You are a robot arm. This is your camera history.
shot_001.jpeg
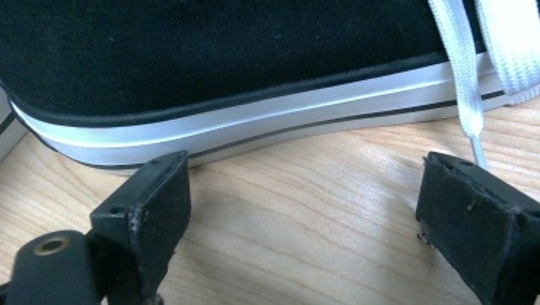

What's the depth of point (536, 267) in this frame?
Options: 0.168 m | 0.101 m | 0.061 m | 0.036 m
0.061 m
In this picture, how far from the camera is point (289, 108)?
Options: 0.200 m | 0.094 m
0.094 m
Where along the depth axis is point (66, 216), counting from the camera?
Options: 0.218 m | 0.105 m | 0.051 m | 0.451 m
0.105 m
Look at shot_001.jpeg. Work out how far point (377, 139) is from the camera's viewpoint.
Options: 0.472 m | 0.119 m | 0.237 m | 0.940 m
0.119 m
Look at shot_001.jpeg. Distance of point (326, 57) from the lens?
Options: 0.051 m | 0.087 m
0.087 m
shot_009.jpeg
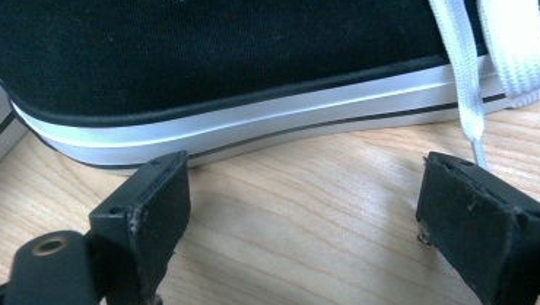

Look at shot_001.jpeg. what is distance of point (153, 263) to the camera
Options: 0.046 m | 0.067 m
0.067 m
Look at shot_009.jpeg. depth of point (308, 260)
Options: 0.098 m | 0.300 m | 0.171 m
0.098 m
